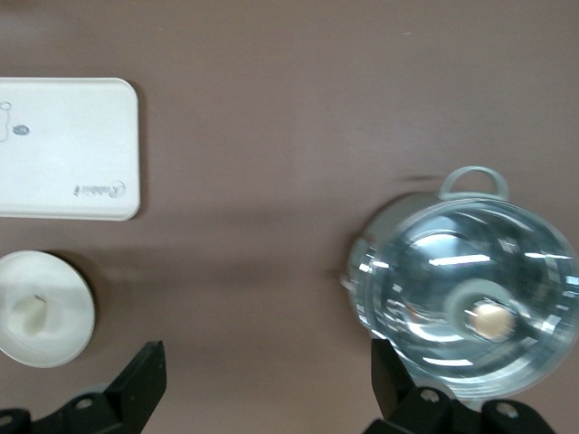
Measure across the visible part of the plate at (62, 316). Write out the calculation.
Real size ≈ 19.7 cm
Opposite edges: (47, 253), (47, 367)
Size in the image = 367 - 253 = 114 px
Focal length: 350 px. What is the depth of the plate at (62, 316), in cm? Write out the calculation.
Depth = focal length · real size / size in the image = 350 · 19.7 / 114 = 60.5 cm
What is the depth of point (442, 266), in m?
0.499
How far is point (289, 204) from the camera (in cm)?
54.0
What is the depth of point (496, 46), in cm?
48.9
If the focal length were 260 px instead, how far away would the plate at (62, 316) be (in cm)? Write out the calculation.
Depth = focal length · real size / size in the image = 260 · 19.7 / 114 = 44.9 cm
